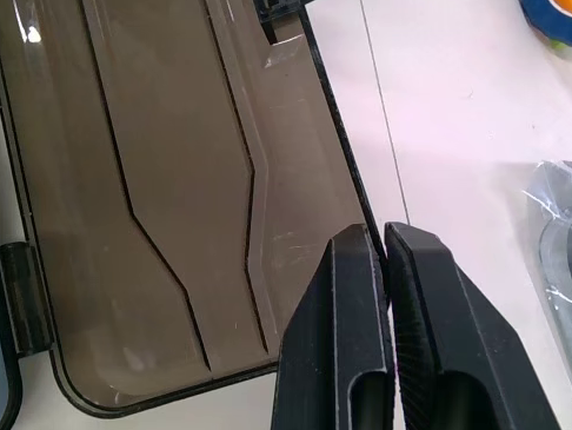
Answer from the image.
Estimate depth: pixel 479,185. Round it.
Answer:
28 centimeters
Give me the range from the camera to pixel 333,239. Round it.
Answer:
8 centimeters
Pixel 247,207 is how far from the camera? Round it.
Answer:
14 centimeters
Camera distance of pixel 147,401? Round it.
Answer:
13 centimeters
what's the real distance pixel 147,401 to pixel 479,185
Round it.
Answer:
23 centimeters
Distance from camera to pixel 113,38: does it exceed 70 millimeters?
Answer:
yes
